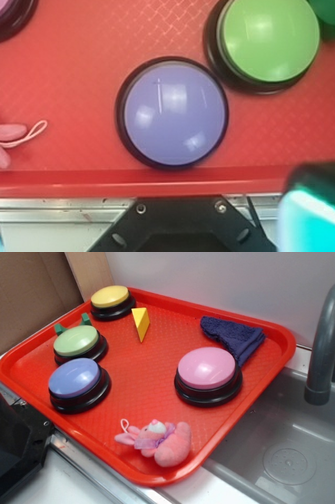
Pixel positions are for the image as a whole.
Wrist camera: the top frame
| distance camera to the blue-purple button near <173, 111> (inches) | 10.0 |
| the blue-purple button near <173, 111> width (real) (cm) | 8.1 |
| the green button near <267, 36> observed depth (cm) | 26.4 |
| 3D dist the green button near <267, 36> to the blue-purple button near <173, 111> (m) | 0.088 |
